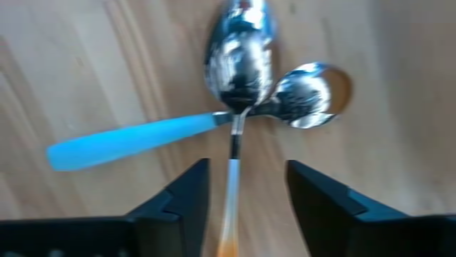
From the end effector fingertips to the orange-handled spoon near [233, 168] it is 1.2 centimetres.
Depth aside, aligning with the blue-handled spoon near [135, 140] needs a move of 5.9 centimetres left and 1.0 centimetres up.
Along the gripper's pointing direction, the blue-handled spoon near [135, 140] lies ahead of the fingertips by 0.9 centimetres.
